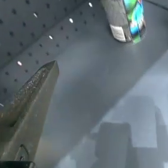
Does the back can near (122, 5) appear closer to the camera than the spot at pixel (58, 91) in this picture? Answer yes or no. yes
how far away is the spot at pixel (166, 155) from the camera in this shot 23.8 cm
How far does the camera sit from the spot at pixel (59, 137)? 30.2 cm
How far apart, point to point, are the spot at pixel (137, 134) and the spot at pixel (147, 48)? 15.7 cm
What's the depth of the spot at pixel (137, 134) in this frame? 26.4 cm
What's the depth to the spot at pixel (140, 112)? 28.0 cm
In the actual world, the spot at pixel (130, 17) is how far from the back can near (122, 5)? 2.7 cm
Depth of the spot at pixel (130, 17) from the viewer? 31.3 cm
